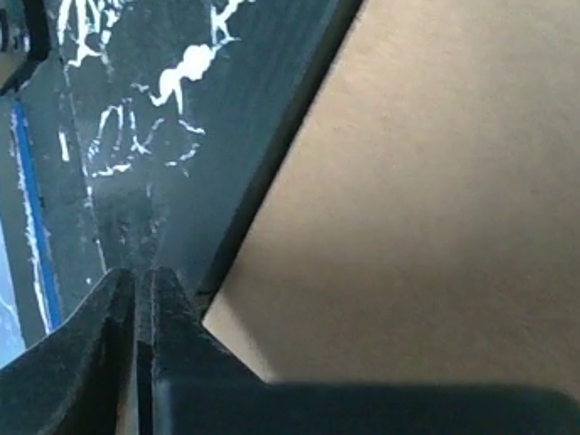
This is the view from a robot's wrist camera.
Relative to the spot at pixel (39, 405), how far back does the spot at pixel (392, 139) sit?
0.039 m
whether the spot at pixel (569, 241) is farther from the viewer than the spot at pixel (166, 285)
Reply YES or NO.
NO
Camera distance of the spot at pixel (247, 294)?
0.152 m
